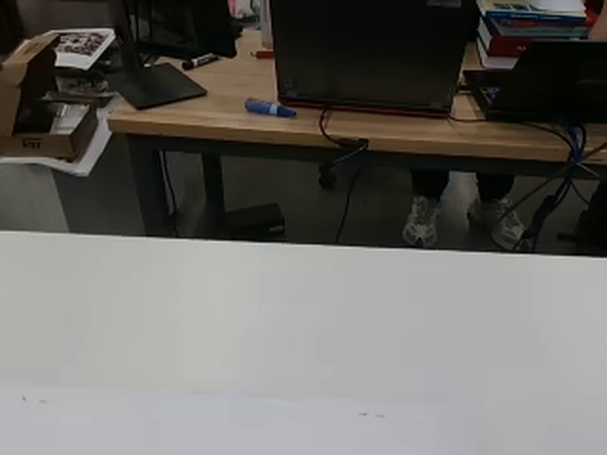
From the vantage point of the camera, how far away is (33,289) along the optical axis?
60.9 cm

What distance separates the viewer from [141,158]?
1.23 m

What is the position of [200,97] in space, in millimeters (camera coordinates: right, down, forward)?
(-230, -282, 1249)

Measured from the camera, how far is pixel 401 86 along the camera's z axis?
1143 mm

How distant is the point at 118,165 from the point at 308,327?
1.21 meters

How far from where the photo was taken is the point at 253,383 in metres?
0.52

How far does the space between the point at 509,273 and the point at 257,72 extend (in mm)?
901

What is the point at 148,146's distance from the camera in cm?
120.5

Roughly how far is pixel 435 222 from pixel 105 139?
1.27 meters

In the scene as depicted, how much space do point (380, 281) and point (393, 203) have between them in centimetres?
170.4

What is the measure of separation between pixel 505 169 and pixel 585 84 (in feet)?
0.67

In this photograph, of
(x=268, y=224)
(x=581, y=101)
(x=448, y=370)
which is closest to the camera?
(x=448, y=370)

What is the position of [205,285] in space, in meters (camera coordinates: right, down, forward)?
(-0.108, 0.062, 0.617)

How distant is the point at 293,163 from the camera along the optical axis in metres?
2.50

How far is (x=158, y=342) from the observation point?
0.56m

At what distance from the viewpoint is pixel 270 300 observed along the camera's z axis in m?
0.60

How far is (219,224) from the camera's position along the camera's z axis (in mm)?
2032

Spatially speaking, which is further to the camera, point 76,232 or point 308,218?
point 308,218

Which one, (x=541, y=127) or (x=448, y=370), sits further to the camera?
(x=541, y=127)

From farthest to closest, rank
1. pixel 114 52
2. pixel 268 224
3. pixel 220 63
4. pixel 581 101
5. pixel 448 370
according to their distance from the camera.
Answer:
pixel 268 224, pixel 114 52, pixel 220 63, pixel 581 101, pixel 448 370

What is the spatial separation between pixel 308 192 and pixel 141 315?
1784mm

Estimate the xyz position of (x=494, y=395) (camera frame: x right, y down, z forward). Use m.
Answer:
(0.167, 0.149, 0.515)
